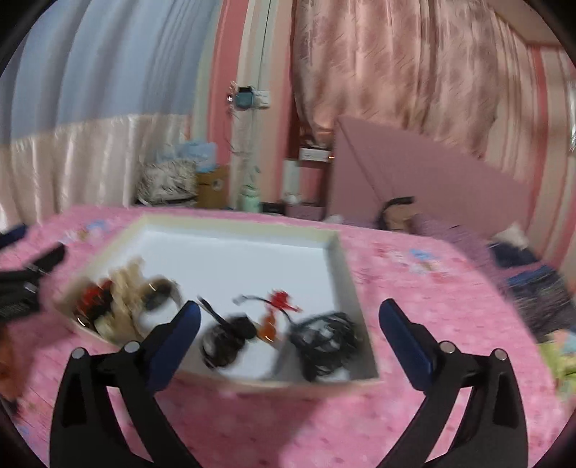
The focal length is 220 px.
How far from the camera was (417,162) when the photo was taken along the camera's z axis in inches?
39.92

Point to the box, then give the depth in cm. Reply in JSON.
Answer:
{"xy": [252, 252], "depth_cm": 31.8}

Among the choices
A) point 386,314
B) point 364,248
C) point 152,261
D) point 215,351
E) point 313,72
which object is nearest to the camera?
point 386,314

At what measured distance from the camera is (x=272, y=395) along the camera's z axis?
137mm

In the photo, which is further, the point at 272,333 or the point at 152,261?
the point at 152,261

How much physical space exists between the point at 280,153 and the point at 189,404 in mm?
1131

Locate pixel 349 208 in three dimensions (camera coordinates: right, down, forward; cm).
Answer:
(30.8, -14.3, 107.9)

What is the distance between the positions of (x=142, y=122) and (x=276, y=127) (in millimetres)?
678

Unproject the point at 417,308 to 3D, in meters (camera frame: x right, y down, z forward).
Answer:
(0.157, 0.087, 0.228)

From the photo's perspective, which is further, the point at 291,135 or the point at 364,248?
the point at 291,135

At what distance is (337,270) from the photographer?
29.5 centimetres

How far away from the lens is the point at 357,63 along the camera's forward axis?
832 millimetres

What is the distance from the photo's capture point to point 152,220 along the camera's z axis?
32.4 cm

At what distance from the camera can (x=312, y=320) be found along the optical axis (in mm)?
209

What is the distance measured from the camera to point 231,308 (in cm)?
22.2

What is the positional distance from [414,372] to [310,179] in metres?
1.161

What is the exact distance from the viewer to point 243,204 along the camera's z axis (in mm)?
1150

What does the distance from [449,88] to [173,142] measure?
165.8cm

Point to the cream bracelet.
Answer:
(126, 295)

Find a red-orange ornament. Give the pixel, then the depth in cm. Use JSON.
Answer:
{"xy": [268, 328], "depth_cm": 20.1}
